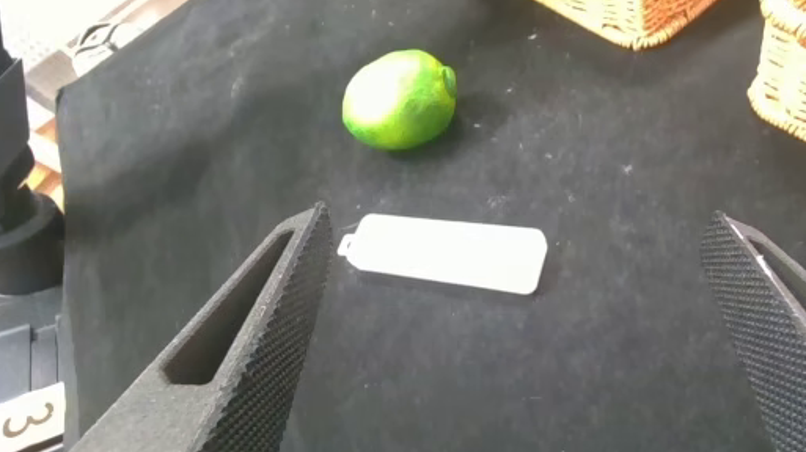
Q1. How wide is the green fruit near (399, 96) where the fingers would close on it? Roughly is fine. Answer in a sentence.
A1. A gripper closing on the green fruit near (399, 96) needs an opening of about 7 centimeters.

